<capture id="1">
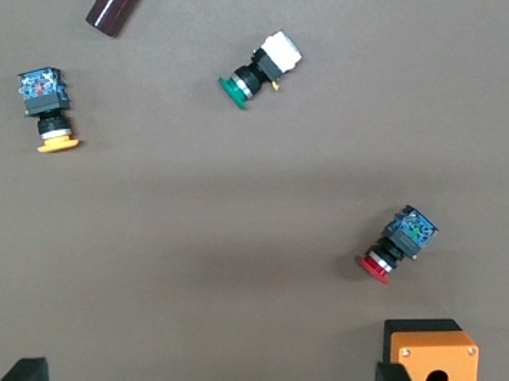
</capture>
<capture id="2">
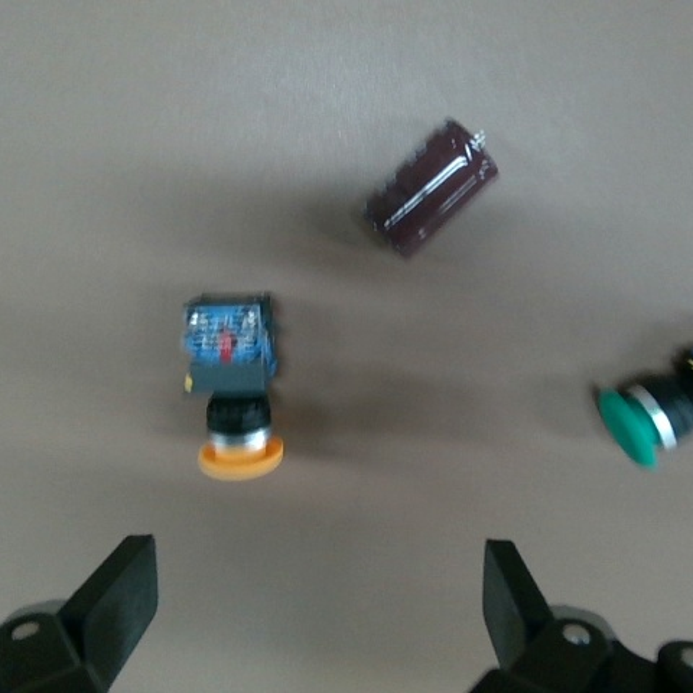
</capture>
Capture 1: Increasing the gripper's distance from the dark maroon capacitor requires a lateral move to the right.
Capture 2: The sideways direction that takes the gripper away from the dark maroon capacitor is left.
